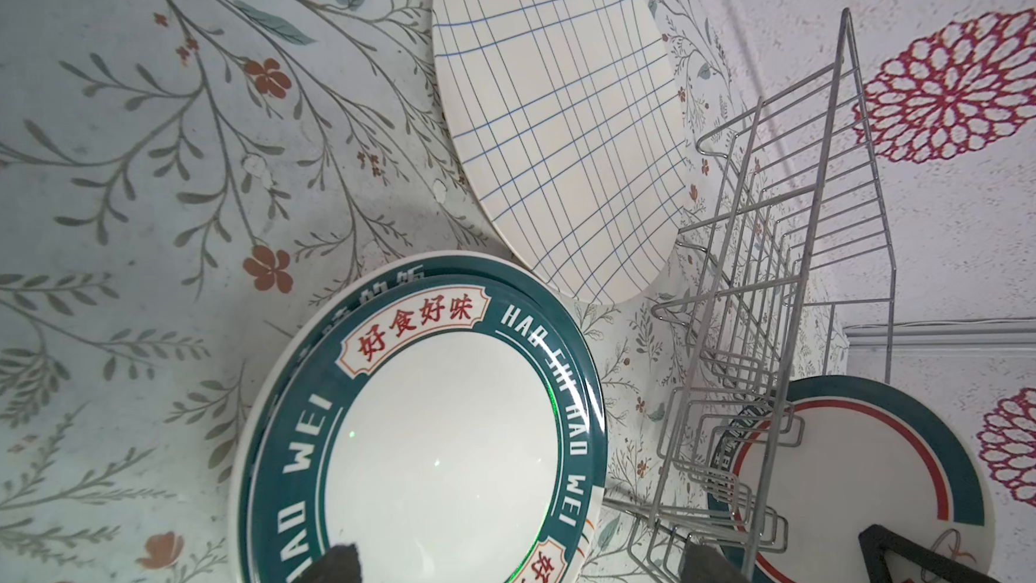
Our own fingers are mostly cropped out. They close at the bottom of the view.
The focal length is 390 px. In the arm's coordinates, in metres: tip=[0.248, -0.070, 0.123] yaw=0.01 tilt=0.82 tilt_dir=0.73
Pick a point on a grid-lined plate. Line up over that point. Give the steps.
Grid-lined plate: pixel (561, 101)
Going straight down, the gripper lands at: (366, 471)
Error right in the image ~ 0.130 m
Error up in the image ~ 0.211 m
Image right, in the arm's axes = (cos(yaw), sin(yaw)) = (cos(0.01), sin(0.01)) = (1.000, 0.010)
Image up, in the arm's axes = (-sin(yaw), cos(yaw)) = (-0.010, 1.000)
Move = error right * image right + error up * image up = 0.130 * (1.000, 0.010) + 0.211 * (-0.010, 1.000) = (0.128, 0.212) m
Target = tip + move = (0.248, -0.070) + (0.128, 0.212) = (0.376, 0.142) m
Length of the move = sqrt(0.128**2 + 0.212**2) = 0.248 m
Lined up already (within 0.02 m)? 0.248 >= 0.02, so no
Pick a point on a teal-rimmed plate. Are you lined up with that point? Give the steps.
Teal-rimmed plate: pixel (434, 384)
Going straight down, the gripper lands at: (366, 471)
Error right in the image ~ 0.033 m
Error up in the image ~ 0.035 m
Image right, in the arm's axes = (cos(yaw), sin(yaw)) = (cos(0.01), sin(0.01)) = (1.000, 0.010)
Image up, in the arm's axes = (-sin(yaw), cos(yaw)) = (-0.010, 1.000)
Move = error right * image right + error up * image up = 0.033 * (1.000, 0.010) + 0.035 * (-0.010, 1.000) = (0.033, 0.035) m
Target = tip + move = (0.248, -0.070) + (0.033, 0.035) = (0.281, -0.035) m
Length of the move = sqrt(0.033**2 + 0.035**2) = 0.048 m
Lined up (within 0.02 m)? 0.048 >= 0.02, so no
